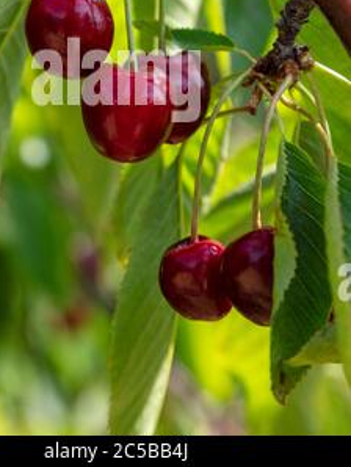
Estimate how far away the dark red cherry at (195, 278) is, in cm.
55.4
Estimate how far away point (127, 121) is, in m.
0.547
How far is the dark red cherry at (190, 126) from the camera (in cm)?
55.7
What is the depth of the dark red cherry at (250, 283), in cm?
53.4
